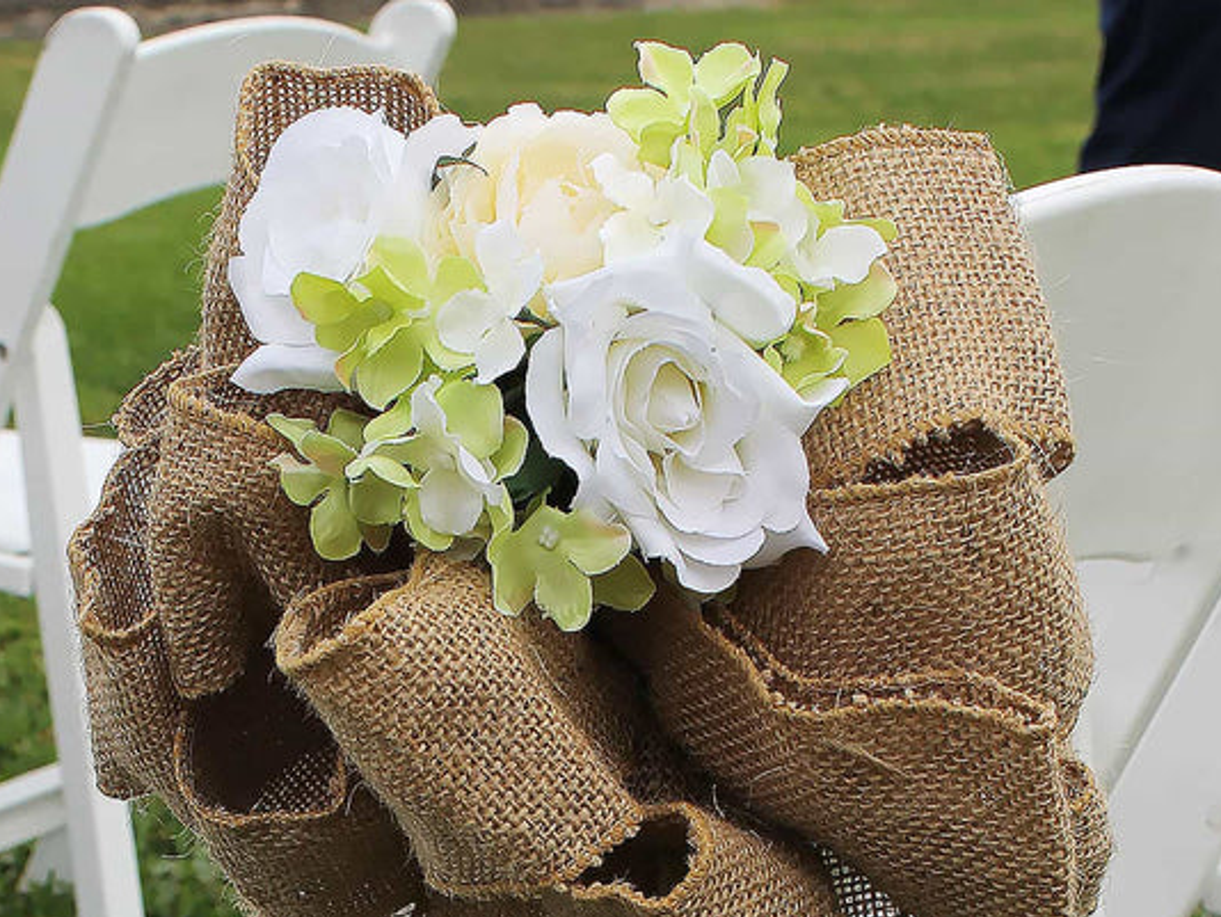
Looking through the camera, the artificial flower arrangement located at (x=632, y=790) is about 106.6 cm away.
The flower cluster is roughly 17.0 cm across.
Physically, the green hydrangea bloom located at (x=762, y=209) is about 10.8 cm in length.
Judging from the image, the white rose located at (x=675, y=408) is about 8.7 cm long.
